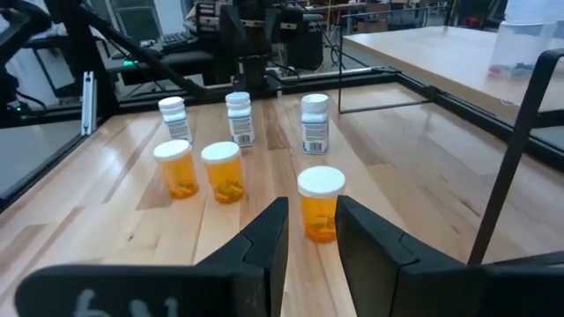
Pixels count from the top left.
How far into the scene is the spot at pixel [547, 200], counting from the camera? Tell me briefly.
12.4in.
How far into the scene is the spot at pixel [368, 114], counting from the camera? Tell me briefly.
22.5in.
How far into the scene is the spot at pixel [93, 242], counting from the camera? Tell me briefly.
12.5in.
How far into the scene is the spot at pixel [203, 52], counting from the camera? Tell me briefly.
42.6in.
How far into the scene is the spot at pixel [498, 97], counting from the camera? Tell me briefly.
7.7in.
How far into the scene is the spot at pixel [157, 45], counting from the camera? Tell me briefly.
49.6in.
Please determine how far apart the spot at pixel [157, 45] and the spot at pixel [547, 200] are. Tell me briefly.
Somewhere around 54.9in.
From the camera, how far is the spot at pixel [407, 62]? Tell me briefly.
Estimated at 11.9in.
